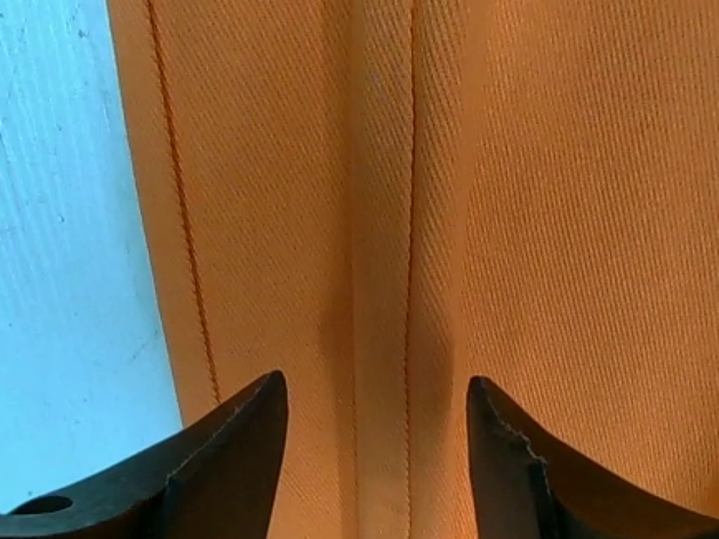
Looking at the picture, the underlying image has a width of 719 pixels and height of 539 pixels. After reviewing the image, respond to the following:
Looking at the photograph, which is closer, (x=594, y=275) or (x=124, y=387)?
(x=594, y=275)

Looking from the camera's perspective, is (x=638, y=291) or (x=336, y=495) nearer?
(x=638, y=291)

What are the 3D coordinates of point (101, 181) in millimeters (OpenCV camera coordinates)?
(-63, -21, 165)

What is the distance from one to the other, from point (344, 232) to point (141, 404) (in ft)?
0.267

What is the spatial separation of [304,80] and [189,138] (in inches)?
1.20

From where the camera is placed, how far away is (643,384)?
17.1 centimetres

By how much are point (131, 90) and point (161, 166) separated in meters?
0.018

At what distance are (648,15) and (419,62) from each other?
51mm

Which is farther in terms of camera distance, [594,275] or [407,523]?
[407,523]

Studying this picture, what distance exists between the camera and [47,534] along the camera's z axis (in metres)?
0.053

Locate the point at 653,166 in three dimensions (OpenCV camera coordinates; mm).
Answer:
(69, -24, 150)

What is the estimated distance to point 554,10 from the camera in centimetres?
14.0

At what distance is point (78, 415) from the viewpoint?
0.633 ft

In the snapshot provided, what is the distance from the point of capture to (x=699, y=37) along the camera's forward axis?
0.456 ft

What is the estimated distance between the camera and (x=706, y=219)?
153 millimetres

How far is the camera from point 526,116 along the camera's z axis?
0.149m

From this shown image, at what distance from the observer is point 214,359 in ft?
0.589

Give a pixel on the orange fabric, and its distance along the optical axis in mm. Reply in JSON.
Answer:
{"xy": [617, 161], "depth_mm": 150}
